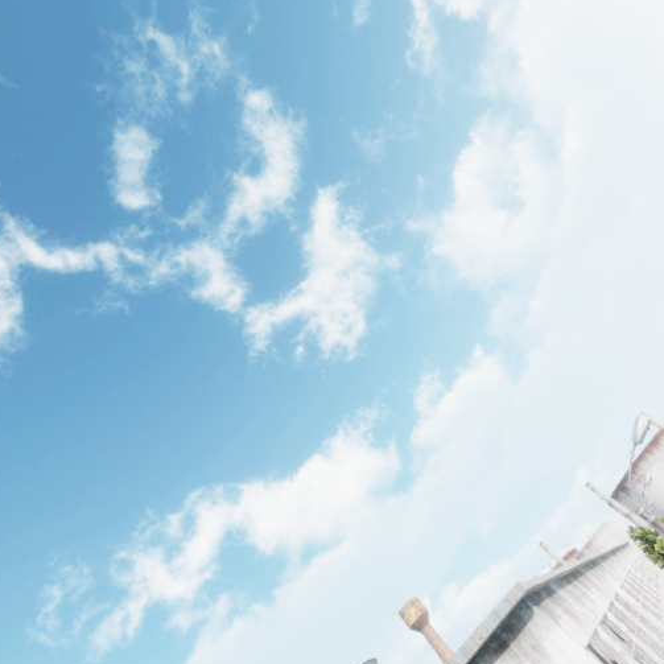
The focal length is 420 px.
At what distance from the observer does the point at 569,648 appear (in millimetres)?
11812

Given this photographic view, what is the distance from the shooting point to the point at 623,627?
17.6 m

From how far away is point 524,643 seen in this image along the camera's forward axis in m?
12.5

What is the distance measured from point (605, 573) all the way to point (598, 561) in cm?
304

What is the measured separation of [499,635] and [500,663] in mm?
710

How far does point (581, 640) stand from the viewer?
12788 millimetres

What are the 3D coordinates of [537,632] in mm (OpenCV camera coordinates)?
(6275, 9021, 12376)

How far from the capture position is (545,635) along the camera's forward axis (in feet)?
40.2

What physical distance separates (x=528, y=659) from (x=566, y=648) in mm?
1181

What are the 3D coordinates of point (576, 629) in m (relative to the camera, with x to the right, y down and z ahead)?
(8.11, 9.72, 13.46)

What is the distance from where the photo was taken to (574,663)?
11.6 meters

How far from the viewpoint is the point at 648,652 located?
16.9m

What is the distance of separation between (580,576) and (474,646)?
1218cm

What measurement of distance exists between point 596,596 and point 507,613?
1059 centimetres

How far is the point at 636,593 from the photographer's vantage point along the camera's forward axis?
27.6 metres

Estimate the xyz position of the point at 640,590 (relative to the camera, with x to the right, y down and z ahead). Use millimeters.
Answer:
(23351, 19336, 30482)

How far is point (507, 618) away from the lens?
13.0 meters
